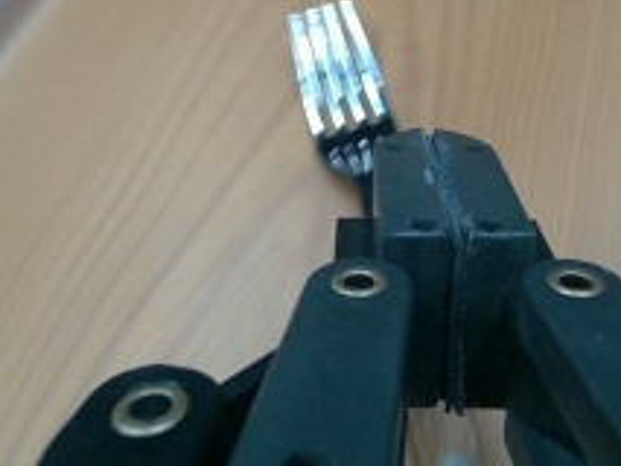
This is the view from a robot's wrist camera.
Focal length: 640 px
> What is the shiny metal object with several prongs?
It is a fork.
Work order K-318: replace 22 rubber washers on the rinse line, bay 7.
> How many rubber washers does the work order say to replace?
The work order says to replace 22 rubber washers.
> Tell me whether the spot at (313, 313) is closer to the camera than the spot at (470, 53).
Yes.
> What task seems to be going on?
Picking up or handling cutlery
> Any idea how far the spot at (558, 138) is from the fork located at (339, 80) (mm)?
65
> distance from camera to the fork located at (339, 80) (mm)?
185
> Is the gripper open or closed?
Closed
